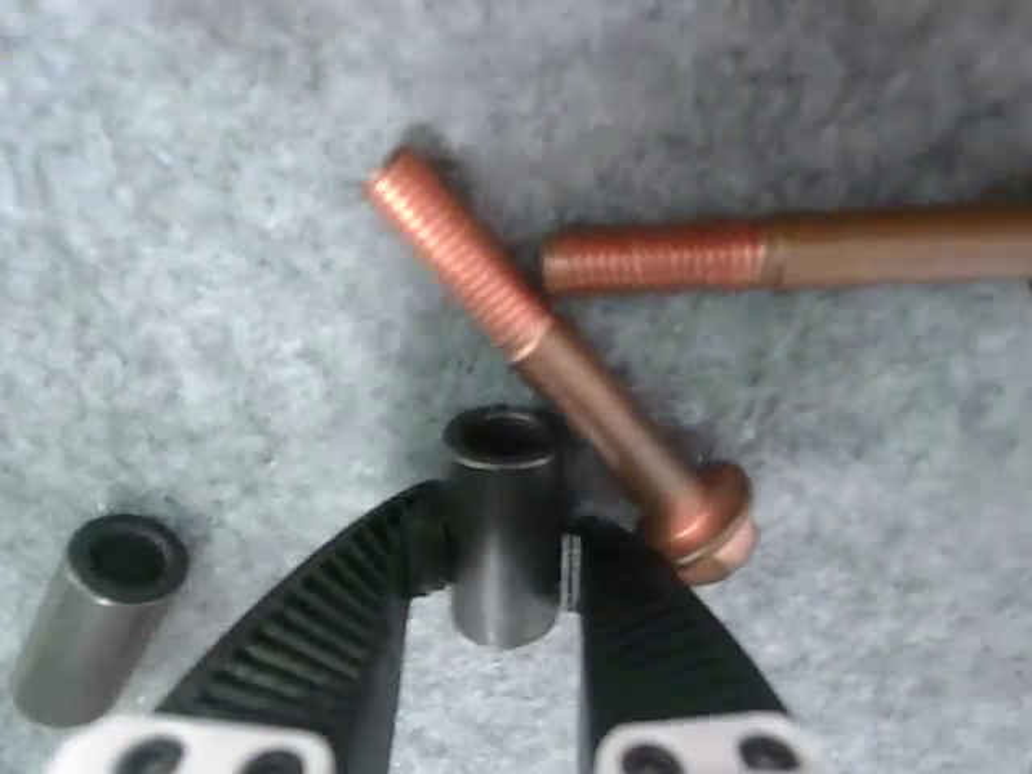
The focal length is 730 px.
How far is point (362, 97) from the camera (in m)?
0.091
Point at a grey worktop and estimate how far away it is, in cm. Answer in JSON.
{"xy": [194, 242], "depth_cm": 9.9}
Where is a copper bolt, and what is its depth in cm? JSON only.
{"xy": [558, 363], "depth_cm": 9.8}
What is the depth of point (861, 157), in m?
0.095
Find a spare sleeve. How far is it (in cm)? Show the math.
Position in the image: (100, 613)
Edge pixels: (34, 721), (152, 517)
Size in pixels = √((152 - 34)² + (721 - 517)²) = 236 px
True size ≈ 3.8 cm
Depth = focal length · true size / size in pixels = 730 · 3.8 / 236 = 11.8 cm
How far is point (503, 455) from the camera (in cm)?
10.1
